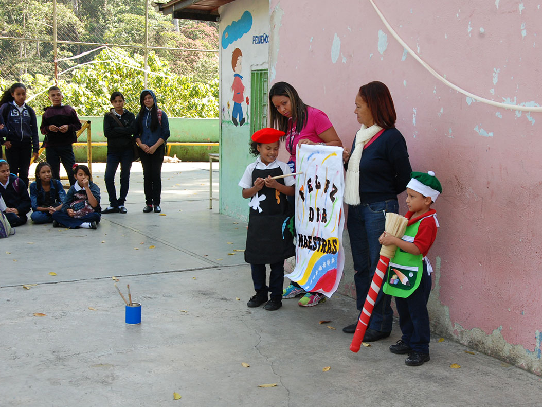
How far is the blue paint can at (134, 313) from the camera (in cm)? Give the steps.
Opposite edges: (133, 302), (133, 324)
True span ~ 16.9 cm
Span in pixels = 324 - 302 = 22 px
Focal length ~ 610 px
Depth = focal length * true span / span in pixels = 610 * 16.9 / 22 = 468.6 cm
